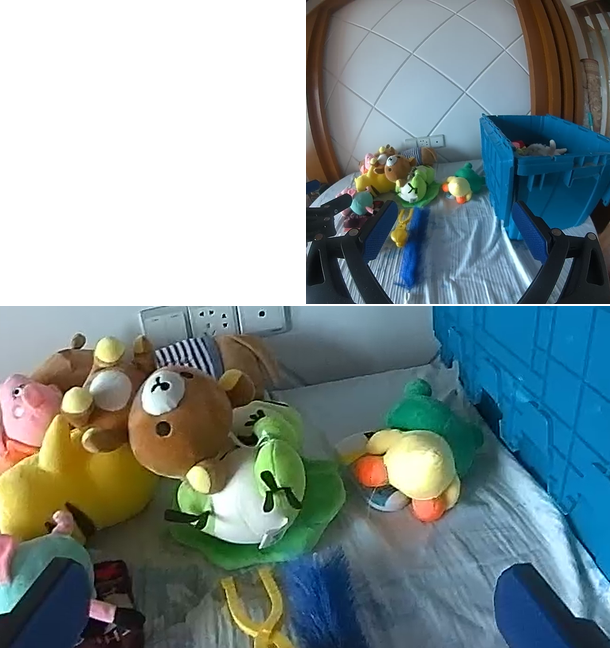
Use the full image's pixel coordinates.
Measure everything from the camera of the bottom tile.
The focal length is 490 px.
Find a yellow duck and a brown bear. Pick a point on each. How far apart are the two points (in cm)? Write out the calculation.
Yellow duck: at (416, 471), depth ≈ 50.5 cm
Brown bear: at (178, 427), depth ≈ 46.6 cm
Offset across the image ≈ 24.7 cm
Depth offset = 50.5 - 46.6 = 3.9 cm
Distance = √(offset across the image² + depth offset²) = √(24.7² + 3.9²) = 25.0 cm
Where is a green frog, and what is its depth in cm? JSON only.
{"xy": [257, 498], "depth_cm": 47.4}
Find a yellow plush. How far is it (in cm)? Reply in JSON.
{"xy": [74, 482], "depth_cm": 49.4}
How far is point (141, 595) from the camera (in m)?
0.483
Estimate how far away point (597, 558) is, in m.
0.417
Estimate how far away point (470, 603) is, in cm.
43.2
